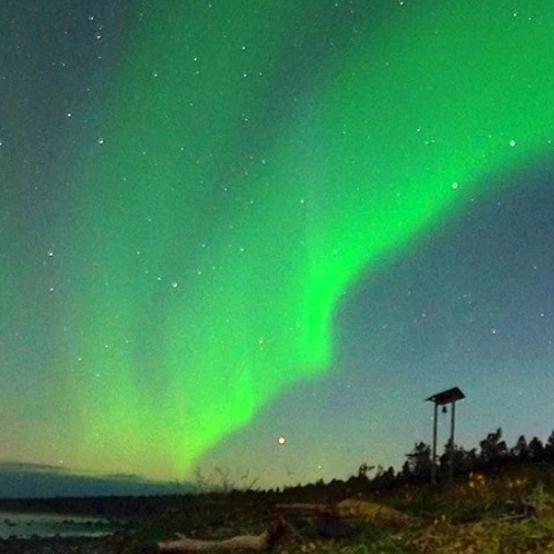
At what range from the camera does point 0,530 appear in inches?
1323

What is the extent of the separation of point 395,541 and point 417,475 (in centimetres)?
2307

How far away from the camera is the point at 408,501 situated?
1883 cm

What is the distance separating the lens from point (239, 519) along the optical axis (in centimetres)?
1876

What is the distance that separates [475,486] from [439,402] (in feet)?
29.2

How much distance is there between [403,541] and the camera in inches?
360

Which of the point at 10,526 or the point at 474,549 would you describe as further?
the point at 10,526

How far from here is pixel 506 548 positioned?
7806mm

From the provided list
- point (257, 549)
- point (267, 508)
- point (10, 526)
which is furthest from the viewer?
point (10, 526)

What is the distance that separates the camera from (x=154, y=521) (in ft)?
82.7

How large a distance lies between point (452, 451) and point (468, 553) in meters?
21.4

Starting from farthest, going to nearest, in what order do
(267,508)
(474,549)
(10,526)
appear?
1. (10,526)
2. (267,508)
3. (474,549)

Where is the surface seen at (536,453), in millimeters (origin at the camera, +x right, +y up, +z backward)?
(12051, -8227, -32891)

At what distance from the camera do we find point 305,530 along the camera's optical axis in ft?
39.3

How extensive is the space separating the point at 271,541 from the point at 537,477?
1090 centimetres

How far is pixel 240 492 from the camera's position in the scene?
109 ft

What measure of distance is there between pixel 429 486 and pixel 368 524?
49.8 ft

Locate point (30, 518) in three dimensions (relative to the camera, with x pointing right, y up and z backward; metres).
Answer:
(-14.53, -14.42, -44.67)

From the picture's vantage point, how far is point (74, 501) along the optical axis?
63.1 meters

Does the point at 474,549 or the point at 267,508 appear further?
the point at 267,508

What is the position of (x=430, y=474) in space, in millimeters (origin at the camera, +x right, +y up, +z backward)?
(6503, -8391, -30361)

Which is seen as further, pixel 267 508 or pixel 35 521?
pixel 35 521

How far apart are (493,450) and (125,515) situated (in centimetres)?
2069
